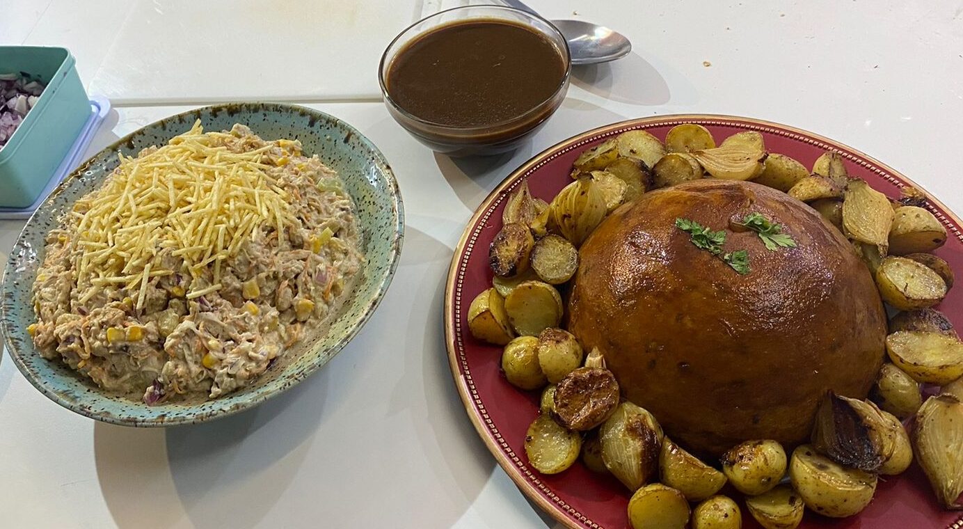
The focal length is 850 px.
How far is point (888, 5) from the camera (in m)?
0.782
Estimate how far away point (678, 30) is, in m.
0.781
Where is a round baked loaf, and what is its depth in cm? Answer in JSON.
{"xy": [728, 315], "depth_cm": 44.7}
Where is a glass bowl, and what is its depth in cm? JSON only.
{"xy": [481, 133], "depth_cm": 61.1}
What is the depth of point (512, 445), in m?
0.476
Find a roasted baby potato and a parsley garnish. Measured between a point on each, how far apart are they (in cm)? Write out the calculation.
Roasted baby potato: at (829, 484), depth ≈ 42.6 cm
Parsley garnish: at (714, 243), depth ≈ 46.1 cm
Offset across the image ≈ 13.0 cm
Depth offset = 46.1 - 42.6 = 3.5 cm
Distance = sqrt(offset across the image^2 + depth offset^2) = sqrt(13.0^2 + 3.5^2) = 13.5 cm
